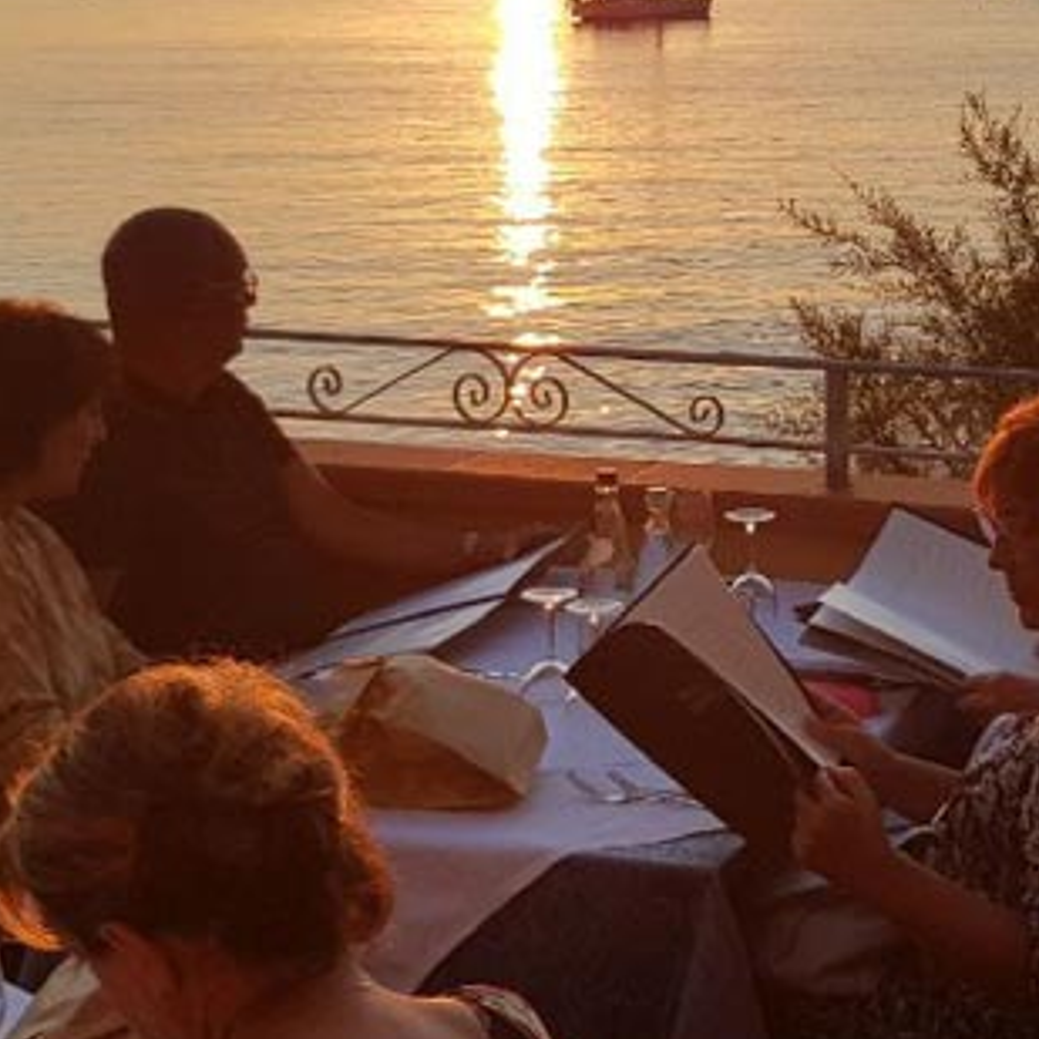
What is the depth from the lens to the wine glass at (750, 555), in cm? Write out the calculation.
Opposite edges: (758, 506), (761, 620)
Physical span across the view: about 22.1 cm
Span in pixels = sqrt((761 - 758)^2 + (620 - 506)^2) = 114 px
Focal length: about 2580 px
Depth = focal length * physical span / span in pixels = 2580 * 22.1 / 114 = 500.2 cm
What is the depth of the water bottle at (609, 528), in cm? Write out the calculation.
Opposite edges: (617, 472), (599, 599)
Physical span across the view: about 24.8 cm
Span in pixels = sqrt((617 - 599)^2 + (599 - 472)^2) = 128 px
Depth = focal length * physical span / span in pixels = 2580 * 24.8 / 128 = 499.9 cm
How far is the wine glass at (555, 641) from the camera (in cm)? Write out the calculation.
Opposite edges: (544, 586), (536, 689)
Physical span across the view: about 18.5 cm
Span in pixels = sqrt((544 - 536)^2 + (689 - 586)^2) = 103 px
Depth = focal length * physical span / span in pixels = 2580 * 18.5 / 103 = 463.4 cm
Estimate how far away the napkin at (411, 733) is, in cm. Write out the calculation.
Opposite edges: (328, 733), (549, 733)
Physical span across the view: about 31.9 cm
Span in pixels = 549 - 328 = 221 px
Depth = focal length * physical span / span in pixels = 2580 * 31.9 / 221 = 372.4 cm
